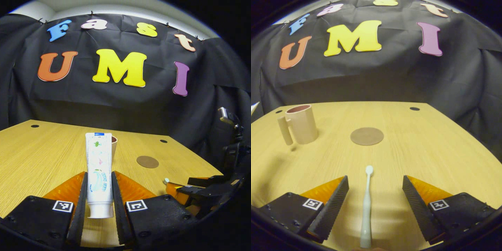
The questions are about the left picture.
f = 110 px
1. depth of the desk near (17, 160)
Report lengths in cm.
It's 20.3 cm away.
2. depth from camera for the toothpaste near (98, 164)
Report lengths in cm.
Depth: 12.2 cm.
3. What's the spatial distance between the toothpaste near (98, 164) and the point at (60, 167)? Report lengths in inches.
The distance is about 8.9 in.
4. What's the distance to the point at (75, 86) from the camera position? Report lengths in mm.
About 608 mm from the camera.
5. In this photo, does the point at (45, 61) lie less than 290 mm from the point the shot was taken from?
No.
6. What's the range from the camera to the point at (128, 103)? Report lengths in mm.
About 690 mm from the camera.
